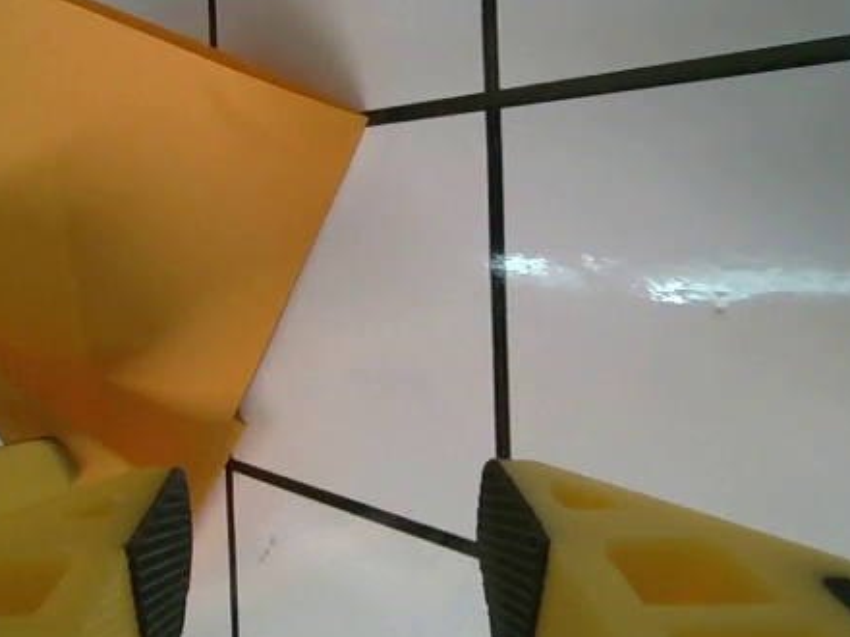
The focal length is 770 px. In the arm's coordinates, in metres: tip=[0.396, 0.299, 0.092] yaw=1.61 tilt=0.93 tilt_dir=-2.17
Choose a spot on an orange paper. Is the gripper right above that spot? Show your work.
Orange paper: pixel (128, 186)
Going straight down, the gripper lands at: (627, 406)
Error right in the image ≈ -0.109 m
Error up in the image ≈ 0.048 m
Image right, in the arm's axes = (cos(yaw), sin(yaw)) = (cos(1.61), sin(1.61)) = (-0.039, 0.999)
Image up, in the arm's axes = (-sin(yaw), cos(yaw)) = (-0.999, -0.039)
Move = error right × image right + error up × image up = -0.109 × (-0.039, 0.999) + 0.048 × (-0.999, -0.039) = (-0.044, -0.111) m
Goal = tip + move = (0.396, 0.299) + (-0.044, -0.111) = (0.352, 0.188) m
Length of the move = √((-0.044)² + (-0.111)²) = 0.119 m
Lined up (within 0.02 m)? 0.119 ≥ 0.02, so no
